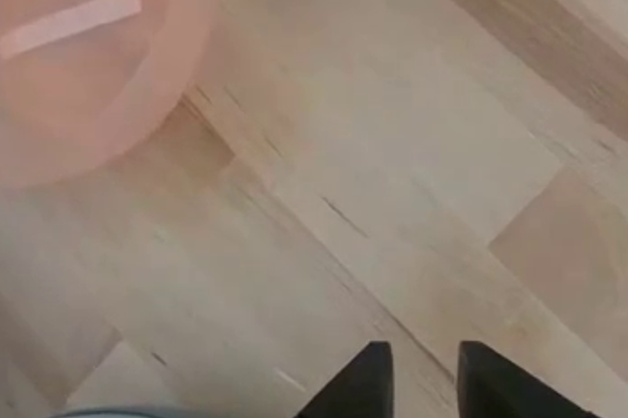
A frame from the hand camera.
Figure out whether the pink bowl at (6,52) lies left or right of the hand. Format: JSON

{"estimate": "left"}

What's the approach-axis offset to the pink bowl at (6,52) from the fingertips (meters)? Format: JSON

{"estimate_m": 0.193}

